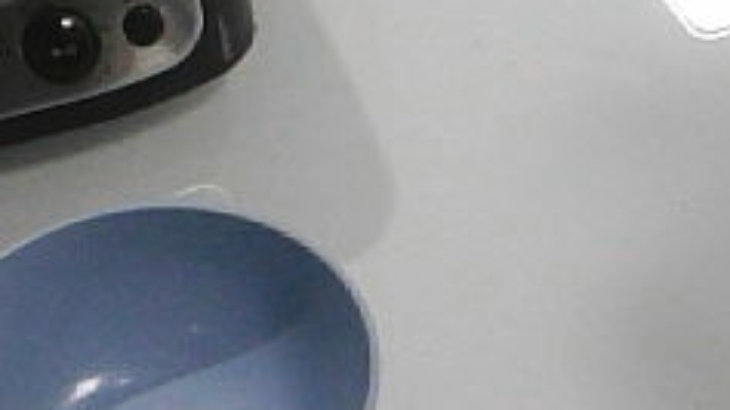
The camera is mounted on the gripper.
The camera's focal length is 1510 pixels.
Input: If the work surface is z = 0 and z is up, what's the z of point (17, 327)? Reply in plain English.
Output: Its height is 3.7 centimetres.
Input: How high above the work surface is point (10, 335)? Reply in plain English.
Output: Its height is 3.7 centimetres.
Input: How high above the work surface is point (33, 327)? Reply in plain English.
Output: Its height is 3.4 centimetres.
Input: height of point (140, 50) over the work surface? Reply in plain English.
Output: Its height is 3.9 centimetres.
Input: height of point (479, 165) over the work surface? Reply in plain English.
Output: It's 0.0 centimetres up.
